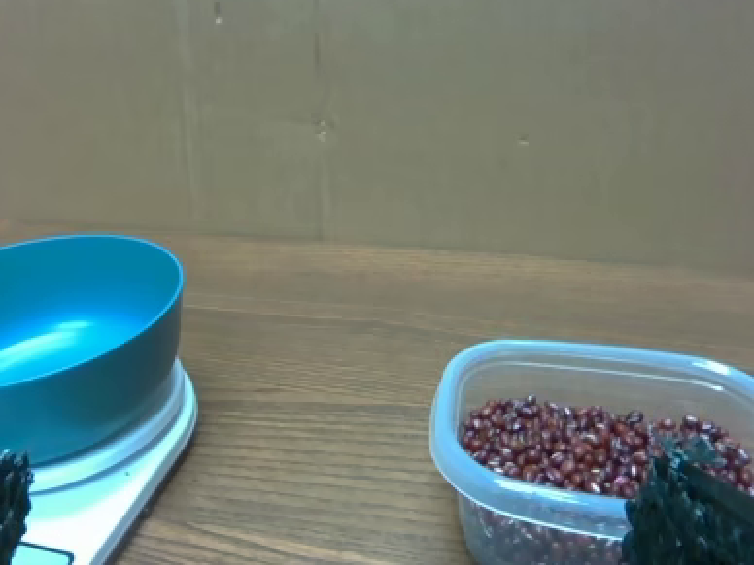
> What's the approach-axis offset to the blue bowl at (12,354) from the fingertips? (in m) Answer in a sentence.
The fingertips would draw level with the blue bowl at (12,354) after a forward move of 0.261 metres.
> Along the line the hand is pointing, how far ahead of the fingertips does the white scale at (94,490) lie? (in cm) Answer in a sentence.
Along the tool axis, the white scale at (94,490) sits beyond the tool tip by 16.8 centimetres.
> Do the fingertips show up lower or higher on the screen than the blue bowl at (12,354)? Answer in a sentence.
The fingertips are lower in the picture.
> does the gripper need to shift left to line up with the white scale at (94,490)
yes
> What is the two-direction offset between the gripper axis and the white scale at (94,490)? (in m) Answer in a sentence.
Aligning the claw with the white scale at (94,490) in the gripper's frame takes 0.125 metres left and 0.170 metres down.
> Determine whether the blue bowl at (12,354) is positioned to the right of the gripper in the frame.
no
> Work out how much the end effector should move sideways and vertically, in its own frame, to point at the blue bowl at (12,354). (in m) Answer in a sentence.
The sideways and vertical offset from the gripper's axis to the blue bowl at (12,354) is 0.207 metres left and 0.150 metres down.
